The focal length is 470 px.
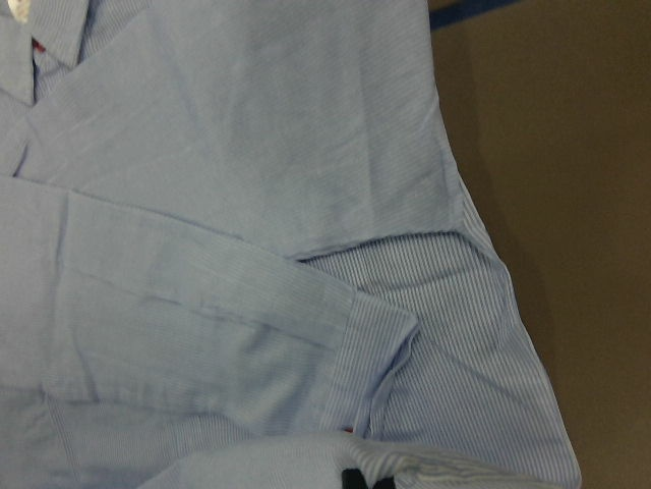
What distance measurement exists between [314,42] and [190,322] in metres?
0.209

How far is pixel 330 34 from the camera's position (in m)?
0.276

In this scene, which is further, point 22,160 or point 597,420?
point 22,160

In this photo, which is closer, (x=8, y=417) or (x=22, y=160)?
(x=22, y=160)

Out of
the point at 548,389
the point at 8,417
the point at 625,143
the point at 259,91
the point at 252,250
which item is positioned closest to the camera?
the point at 625,143

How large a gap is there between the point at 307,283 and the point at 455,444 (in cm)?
13.4

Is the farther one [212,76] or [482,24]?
[212,76]

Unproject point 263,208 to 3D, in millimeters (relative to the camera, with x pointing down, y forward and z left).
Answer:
(-22, 304, 41)

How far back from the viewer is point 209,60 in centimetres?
30.3

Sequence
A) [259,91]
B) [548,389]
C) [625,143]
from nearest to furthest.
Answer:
1. [625,143]
2. [548,389]
3. [259,91]

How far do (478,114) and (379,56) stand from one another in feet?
0.211

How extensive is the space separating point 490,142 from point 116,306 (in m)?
0.296

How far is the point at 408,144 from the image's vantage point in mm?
270

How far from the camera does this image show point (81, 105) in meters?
0.345

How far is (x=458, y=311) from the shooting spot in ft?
0.923

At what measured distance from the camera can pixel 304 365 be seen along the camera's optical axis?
315 millimetres

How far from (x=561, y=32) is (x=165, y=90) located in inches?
9.54

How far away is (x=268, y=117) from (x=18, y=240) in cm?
25.6

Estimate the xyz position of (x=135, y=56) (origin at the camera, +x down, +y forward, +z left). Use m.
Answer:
(-0.127, 0.321, 0.130)

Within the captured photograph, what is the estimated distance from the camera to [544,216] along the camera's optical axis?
25.8 centimetres

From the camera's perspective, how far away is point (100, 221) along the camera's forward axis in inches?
14.19

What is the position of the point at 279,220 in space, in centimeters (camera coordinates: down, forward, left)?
(-1.4, 30.1, 3.1)

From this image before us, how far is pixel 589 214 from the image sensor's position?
25.1 centimetres
